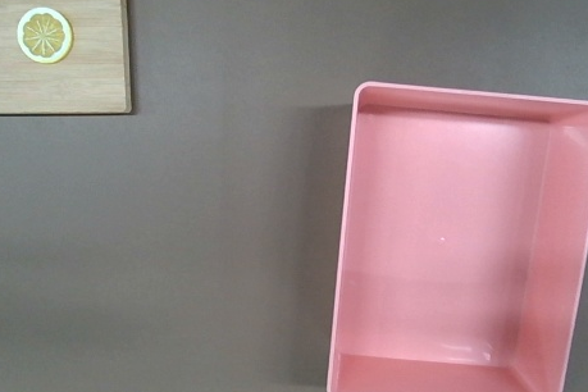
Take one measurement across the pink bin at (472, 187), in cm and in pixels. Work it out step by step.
Physical size ≈ 25.7 cm
Edges: (340, 240), (584, 263)
Apparent size = √((584 - 340)² + (263 - 240)²) = 245 px
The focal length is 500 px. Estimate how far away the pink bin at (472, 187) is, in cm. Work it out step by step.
Distance = focal length · physical size / apparent size = 500 · 25.7 / 245 = 52.4 cm
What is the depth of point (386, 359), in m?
0.609
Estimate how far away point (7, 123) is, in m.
0.568
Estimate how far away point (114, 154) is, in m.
0.573
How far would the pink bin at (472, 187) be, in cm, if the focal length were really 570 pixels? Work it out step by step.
Distance = focal length · physical size / apparent size = 570 · 25.7 / 245 = 59.8 cm
